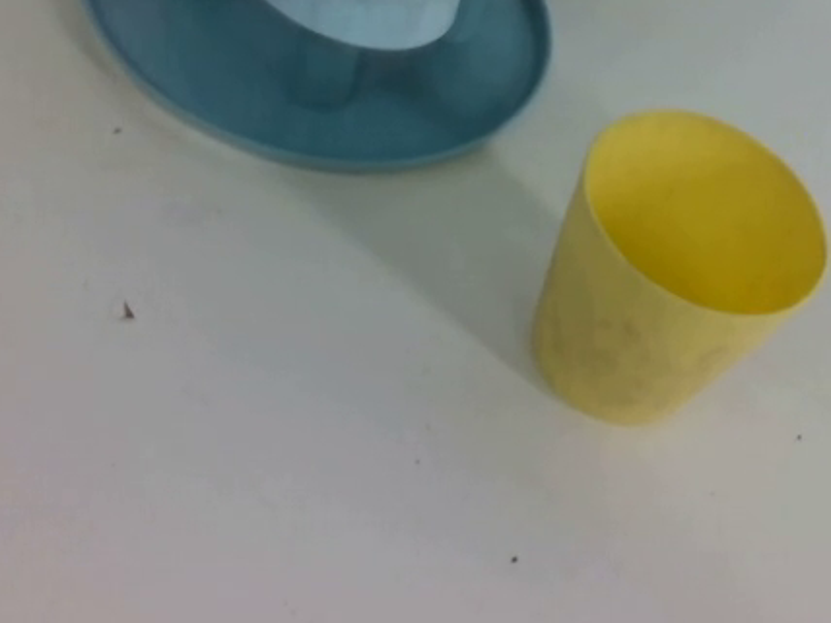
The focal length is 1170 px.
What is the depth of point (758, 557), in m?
0.38
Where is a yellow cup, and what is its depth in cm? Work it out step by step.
Pixel: (694, 245)
Edge pixels: (630, 423), (736, 131)
Apparent size = sqrt((736 - 630)^2 + (423 - 131)^2) = 311 px
Real size: about 10.1 cm
Distance = focal length * real size / apparent size = 1170 * 10.1 / 311 = 38.0 cm
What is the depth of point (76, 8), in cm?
44.2
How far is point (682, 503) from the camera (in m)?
0.38
